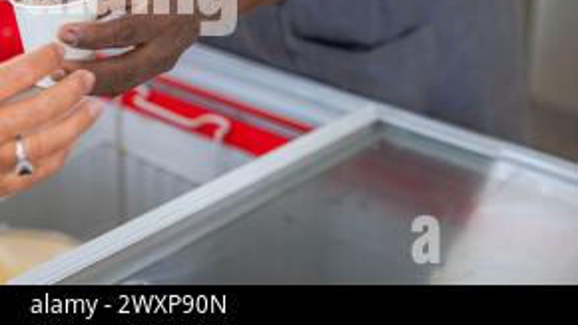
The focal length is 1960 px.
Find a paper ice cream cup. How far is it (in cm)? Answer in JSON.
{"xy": [50, 24], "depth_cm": 151.1}
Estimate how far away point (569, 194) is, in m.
1.686
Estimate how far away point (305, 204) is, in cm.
172.7
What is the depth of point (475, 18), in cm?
207.0
